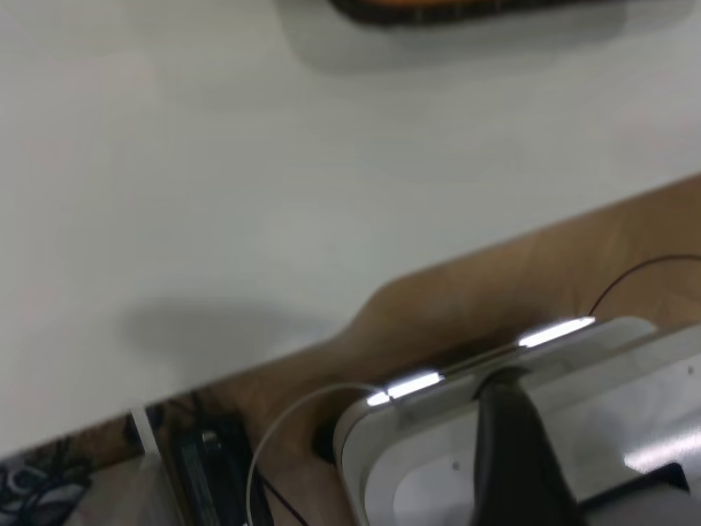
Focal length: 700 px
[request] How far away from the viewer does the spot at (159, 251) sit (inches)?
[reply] 18.3 inches
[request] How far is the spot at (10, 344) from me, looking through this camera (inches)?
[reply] 17.6 inches
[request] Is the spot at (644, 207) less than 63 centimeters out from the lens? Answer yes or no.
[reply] No
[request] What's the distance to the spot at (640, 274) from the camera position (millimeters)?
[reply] 1435 millimeters
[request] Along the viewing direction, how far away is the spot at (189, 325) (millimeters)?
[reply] 468 millimeters
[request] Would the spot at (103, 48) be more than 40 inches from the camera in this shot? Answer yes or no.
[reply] No
